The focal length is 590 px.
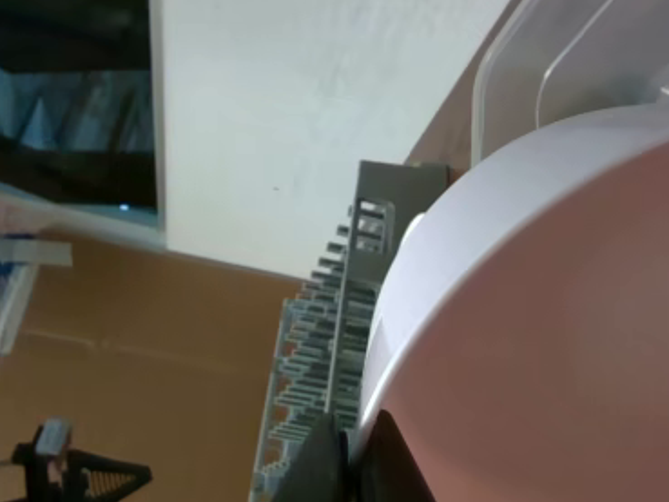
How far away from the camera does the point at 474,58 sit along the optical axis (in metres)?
0.648

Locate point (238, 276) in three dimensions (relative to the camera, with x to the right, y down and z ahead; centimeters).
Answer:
(-20.2, 5.3, 125.1)

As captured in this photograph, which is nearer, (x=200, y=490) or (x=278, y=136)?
(x=278, y=136)

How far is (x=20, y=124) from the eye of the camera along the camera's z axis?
1.040m

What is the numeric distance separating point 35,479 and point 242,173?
1.761 ft

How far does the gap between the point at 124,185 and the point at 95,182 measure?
6.1 centimetres

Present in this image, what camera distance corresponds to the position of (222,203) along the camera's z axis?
3.400 feet

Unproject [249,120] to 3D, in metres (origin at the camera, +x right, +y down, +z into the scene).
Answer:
(-0.117, -0.180, 0.813)

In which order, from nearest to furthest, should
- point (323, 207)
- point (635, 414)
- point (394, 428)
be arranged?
1. point (394, 428)
2. point (635, 414)
3. point (323, 207)

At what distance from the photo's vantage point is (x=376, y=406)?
0.270ft

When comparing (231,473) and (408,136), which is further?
(231,473)

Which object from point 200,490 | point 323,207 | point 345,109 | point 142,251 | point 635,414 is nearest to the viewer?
point 635,414

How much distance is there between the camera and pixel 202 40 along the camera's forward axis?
694 millimetres

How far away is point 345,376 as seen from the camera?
0.542m

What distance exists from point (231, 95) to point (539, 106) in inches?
21.50

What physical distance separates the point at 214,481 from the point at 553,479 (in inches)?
42.60

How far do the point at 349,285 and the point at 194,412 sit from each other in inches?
27.43

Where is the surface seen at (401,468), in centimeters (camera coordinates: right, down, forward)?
(0.8, 2.7, 7.3)

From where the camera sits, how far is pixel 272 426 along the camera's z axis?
0.974 m

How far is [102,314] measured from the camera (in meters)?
1.174

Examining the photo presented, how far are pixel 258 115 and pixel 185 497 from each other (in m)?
0.727

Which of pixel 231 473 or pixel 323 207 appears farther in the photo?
pixel 231 473

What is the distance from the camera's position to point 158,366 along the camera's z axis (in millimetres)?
1163
